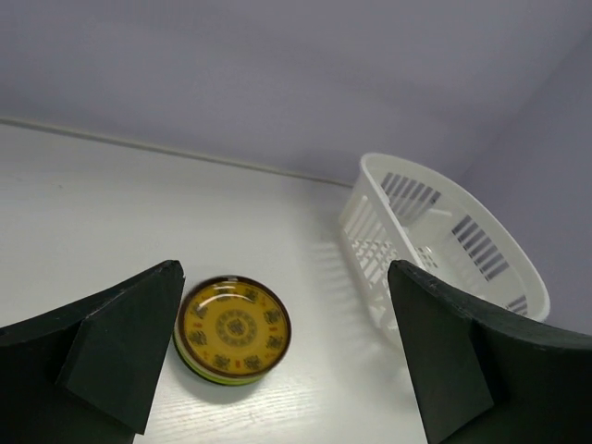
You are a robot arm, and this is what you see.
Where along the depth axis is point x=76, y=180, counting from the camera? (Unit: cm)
56.6
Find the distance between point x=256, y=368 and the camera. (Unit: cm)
44.4
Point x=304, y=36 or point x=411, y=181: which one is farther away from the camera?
point x=411, y=181
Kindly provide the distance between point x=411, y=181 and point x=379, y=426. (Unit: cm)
49.6
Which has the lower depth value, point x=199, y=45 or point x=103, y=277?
point x=103, y=277
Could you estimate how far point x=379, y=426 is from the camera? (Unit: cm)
48.2
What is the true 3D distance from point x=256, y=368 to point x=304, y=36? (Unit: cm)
56.1
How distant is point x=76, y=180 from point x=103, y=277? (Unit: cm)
19.4
